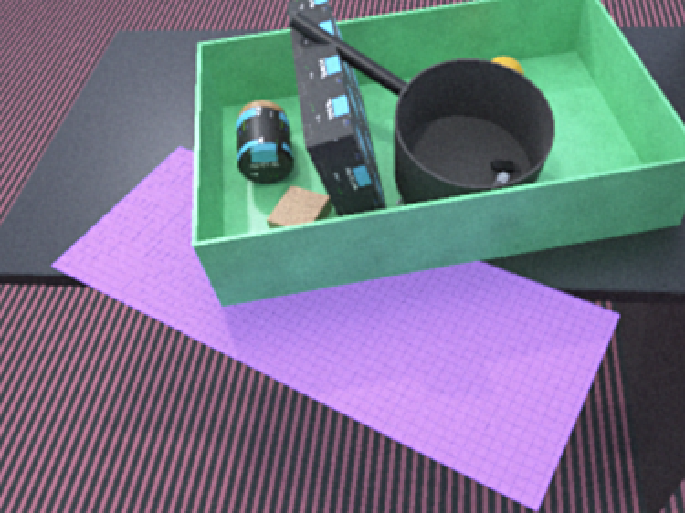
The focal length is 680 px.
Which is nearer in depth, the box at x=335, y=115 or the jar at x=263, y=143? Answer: I'd say the box.
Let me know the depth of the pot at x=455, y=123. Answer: Somewhere near 95.4 cm.
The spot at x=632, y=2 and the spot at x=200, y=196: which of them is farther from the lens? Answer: the spot at x=632, y=2
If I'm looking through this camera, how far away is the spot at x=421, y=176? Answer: Roughly 80.3 cm from the viewpoint.
